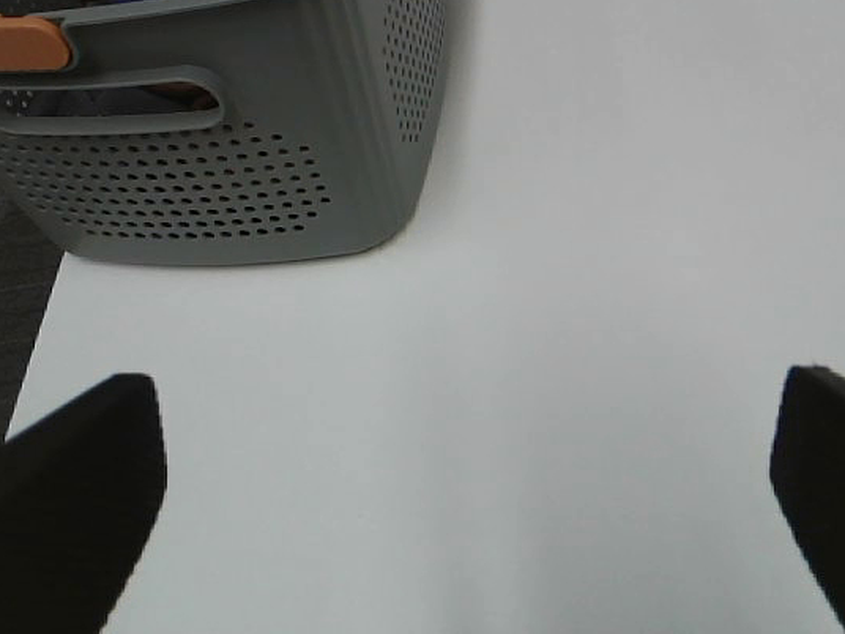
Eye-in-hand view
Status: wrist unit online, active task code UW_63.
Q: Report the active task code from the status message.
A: The active task code is UW_63.
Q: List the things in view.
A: Grey basket, white surface, black gripper fingers
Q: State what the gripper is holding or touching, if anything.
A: Nothing
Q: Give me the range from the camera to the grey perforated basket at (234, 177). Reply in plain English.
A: The distance between the lens and the grey perforated basket at (234, 177) is 397 millimetres.
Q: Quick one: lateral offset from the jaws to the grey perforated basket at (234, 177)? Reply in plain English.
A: With respect to the gripper tips, the lateral displacement of the grey perforated basket at (234, 177) is 115 millimetres to the left.
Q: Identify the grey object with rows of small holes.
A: It is a perforated basket with a handle opening.
